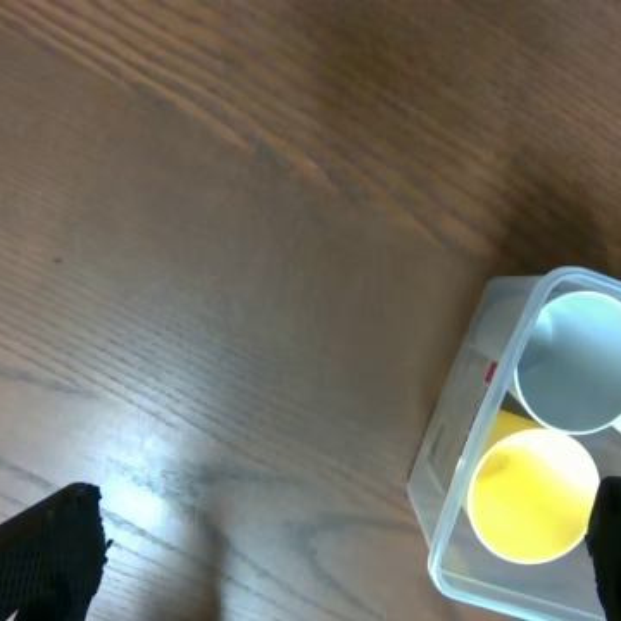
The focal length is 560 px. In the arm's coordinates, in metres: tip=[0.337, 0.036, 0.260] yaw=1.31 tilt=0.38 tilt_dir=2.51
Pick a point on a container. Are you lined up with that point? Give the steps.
Container: pixel (475, 585)
Spot straight below the gripper: (274, 319)
Error right in the image ~ 0.105 m
Error up in the image ~ -0.137 m
Image right, in the arm's axes = (cos(yaw), sin(yaw)) = (cos(1.31), sin(1.31)) = (0.258, 0.966)
Image up, in the arm's axes = (-sin(yaw), cos(yaw)) = (-0.966, 0.258)
Move = error right * image right + error up * image up = 0.105 * (0.258, 0.966) + (-0.137) * (-0.966, 0.258) = (0.159, 0.066) m
Goal = tip + move = (0.337, 0.036) + (0.159, 0.066) = (0.496, 0.102) m
Distance to move = sqrt(0.159**2 + 0.066**2) = 0.172 m
Lined up (within 0.02 m)? 0.172 >= 0.02, so no
